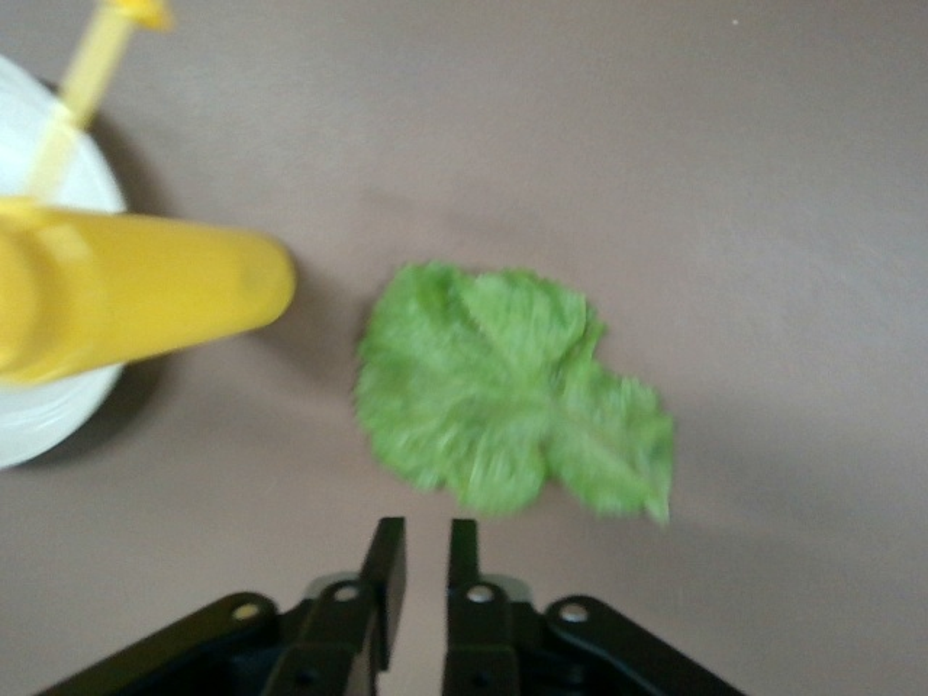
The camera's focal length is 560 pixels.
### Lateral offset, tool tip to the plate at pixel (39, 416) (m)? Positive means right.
-0.202

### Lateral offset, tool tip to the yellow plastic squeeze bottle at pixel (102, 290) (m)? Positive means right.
-0.080

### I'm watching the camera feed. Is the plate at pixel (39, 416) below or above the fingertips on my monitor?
above

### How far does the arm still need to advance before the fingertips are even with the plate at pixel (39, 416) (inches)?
4.7

